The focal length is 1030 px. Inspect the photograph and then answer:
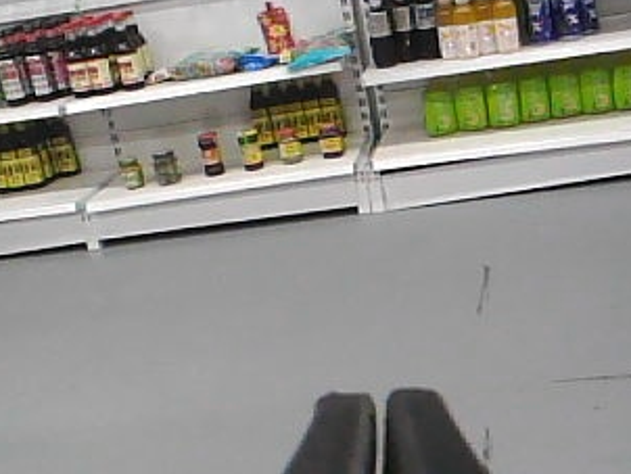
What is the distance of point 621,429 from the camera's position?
1832 millimetres

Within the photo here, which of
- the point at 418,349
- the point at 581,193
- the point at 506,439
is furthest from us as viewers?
the point at 581,193

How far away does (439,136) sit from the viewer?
3.321 metres

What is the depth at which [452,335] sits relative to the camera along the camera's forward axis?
231.6cm

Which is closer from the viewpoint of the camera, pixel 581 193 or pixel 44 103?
pixel 581 193

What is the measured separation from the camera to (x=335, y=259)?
290.4 cm

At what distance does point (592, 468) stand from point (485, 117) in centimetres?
171.2

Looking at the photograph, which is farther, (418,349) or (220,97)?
(220,97)

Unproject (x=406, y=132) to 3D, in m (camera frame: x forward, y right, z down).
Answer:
(3.460, 0.303, -0.350)

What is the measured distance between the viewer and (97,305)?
292.6 cm

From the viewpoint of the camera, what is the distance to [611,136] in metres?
3.023

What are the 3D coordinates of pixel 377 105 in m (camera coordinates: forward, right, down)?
(3.492, 0.206, -0.446)

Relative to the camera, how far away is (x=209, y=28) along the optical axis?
3.543 metres

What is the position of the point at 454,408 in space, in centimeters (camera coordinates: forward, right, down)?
(201.1, 26.9, 33.5)

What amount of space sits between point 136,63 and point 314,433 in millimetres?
3320

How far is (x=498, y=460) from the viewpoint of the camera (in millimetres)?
1813

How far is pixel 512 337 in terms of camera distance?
2246 mm

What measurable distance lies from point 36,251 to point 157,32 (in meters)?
0.847

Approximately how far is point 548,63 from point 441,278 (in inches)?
37.31

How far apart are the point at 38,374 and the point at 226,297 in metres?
0.517

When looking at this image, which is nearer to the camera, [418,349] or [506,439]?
[506,439]

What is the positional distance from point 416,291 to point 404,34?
98.6 cm

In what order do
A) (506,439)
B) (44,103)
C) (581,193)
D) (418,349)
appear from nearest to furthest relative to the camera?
(506,439)
(418,349)
(581,193)
(44,103)
